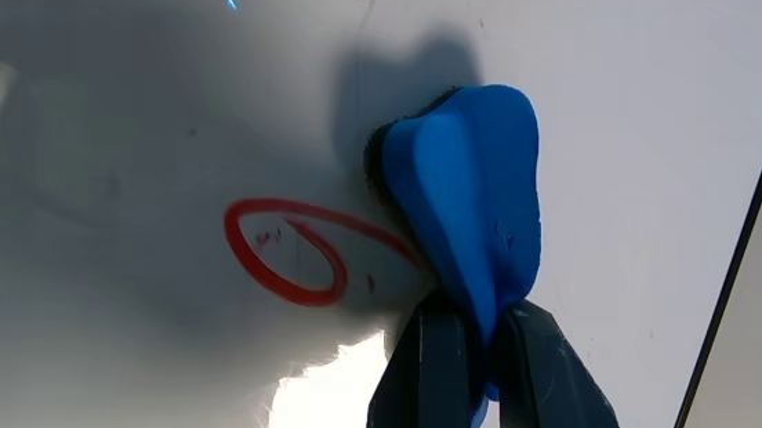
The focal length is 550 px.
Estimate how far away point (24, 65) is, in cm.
8.8
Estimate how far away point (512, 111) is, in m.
0.11
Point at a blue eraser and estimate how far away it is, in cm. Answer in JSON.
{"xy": [476, 188], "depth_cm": 10.8}
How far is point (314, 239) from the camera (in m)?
0.12
